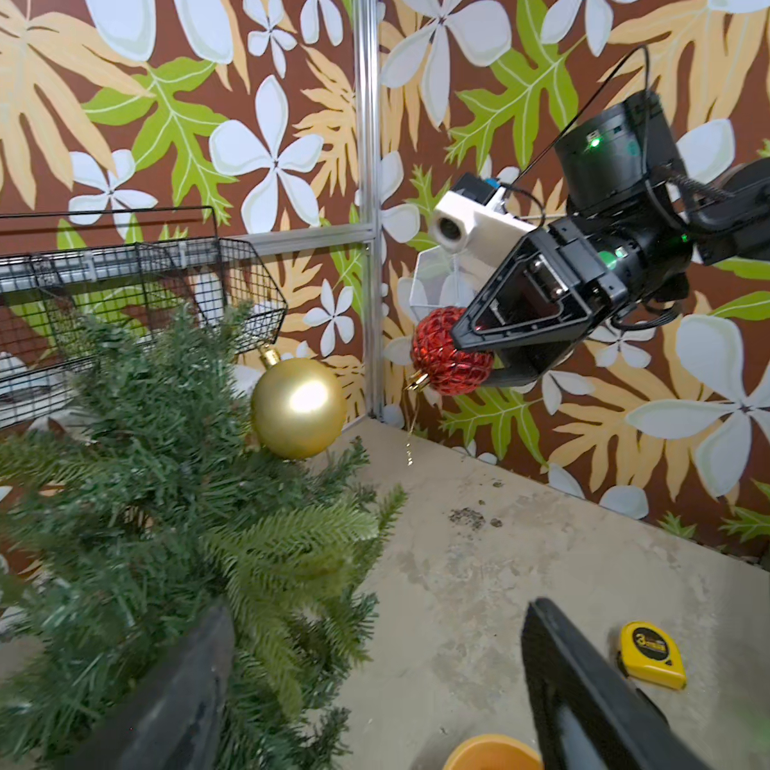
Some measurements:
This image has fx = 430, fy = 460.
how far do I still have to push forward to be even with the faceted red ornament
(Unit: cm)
18.7
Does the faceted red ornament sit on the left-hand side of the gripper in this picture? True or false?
False
